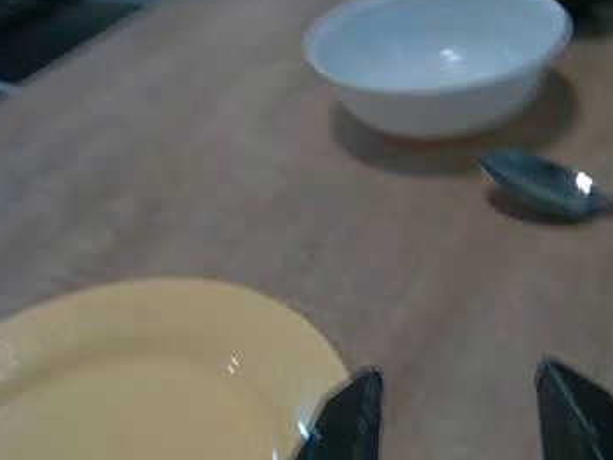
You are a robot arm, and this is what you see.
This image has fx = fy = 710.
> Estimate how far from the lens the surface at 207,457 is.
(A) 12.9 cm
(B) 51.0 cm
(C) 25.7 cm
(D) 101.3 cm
C
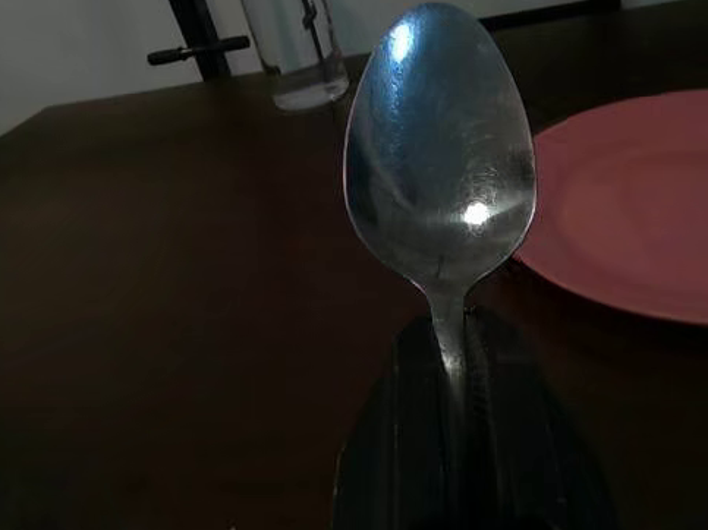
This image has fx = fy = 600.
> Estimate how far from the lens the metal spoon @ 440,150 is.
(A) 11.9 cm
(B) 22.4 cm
A
